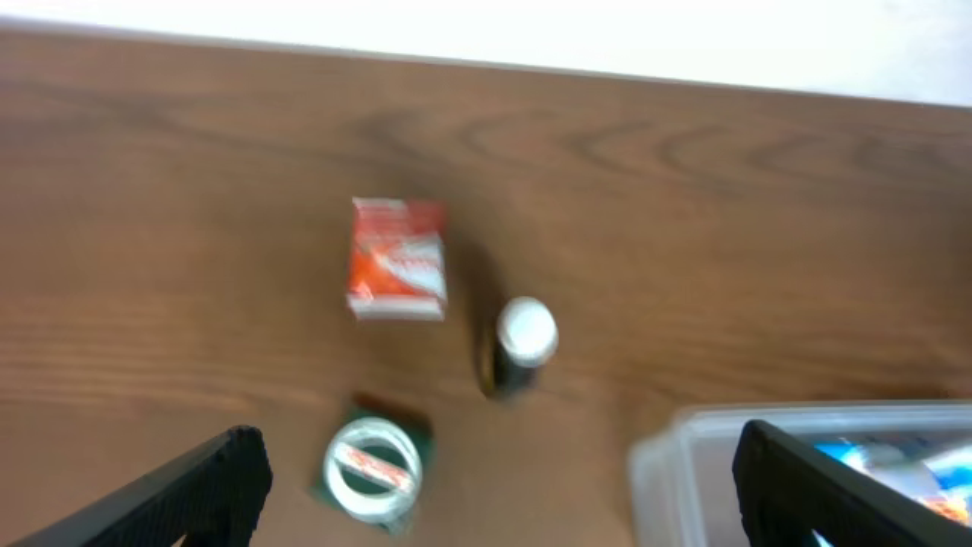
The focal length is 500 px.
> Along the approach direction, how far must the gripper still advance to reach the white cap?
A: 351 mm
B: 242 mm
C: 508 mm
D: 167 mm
D
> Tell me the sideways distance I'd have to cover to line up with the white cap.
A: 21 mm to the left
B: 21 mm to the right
B
